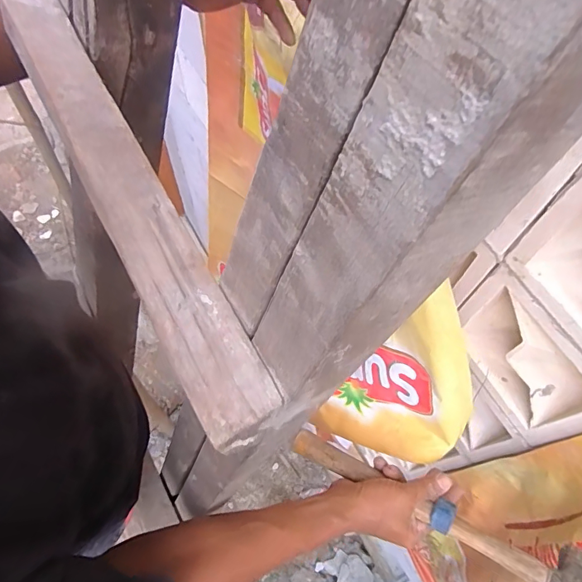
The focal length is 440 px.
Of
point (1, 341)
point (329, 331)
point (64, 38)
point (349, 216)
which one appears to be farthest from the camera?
point (64, 38)

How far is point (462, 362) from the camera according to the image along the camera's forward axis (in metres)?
0.404

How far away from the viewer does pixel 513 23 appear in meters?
0.095

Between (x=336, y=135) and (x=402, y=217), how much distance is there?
37mm

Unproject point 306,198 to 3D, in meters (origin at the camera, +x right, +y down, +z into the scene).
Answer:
(0.006, -0.035, 0.168)

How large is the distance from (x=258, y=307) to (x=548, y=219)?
1.094 ft

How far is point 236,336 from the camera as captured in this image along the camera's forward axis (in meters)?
0.235

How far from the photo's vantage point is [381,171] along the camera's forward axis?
0.438 ft

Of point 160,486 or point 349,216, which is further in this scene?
point 160,486

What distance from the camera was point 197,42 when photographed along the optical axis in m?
1.125

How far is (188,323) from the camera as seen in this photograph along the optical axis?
0.240 m

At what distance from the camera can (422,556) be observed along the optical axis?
125.6 cm

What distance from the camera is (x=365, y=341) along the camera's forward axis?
198 mm

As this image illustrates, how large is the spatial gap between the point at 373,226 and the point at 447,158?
0.034 m

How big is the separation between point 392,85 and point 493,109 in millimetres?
31

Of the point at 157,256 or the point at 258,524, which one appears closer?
the point at 157,256

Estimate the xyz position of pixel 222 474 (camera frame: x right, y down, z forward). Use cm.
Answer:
(-5.6, 15.0, 35.0)

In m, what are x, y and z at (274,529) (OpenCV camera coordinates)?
(-0.016, 0.232, 0.417)

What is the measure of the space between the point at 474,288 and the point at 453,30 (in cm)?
48.1

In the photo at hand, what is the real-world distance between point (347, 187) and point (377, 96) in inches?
1.14

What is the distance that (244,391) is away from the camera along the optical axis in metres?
0.225

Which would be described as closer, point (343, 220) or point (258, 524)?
point (343, 220)

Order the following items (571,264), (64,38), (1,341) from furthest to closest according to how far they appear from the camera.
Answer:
(571,264) → (64,38) → (1,341)
